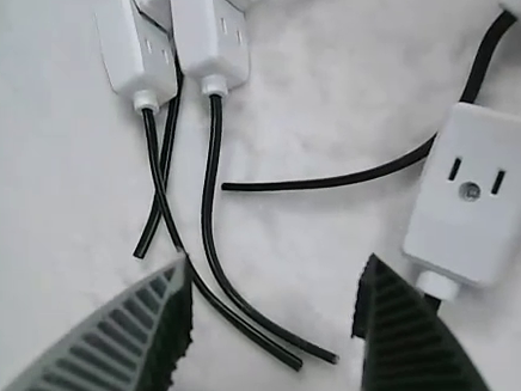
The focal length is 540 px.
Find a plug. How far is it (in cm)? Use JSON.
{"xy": [490, 160], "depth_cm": 15.1}
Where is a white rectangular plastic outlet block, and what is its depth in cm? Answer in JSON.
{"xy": [136, 49], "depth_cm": 22.7}
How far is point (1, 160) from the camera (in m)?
0.319
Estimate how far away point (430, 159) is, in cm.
16.3
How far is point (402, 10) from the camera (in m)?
0.197
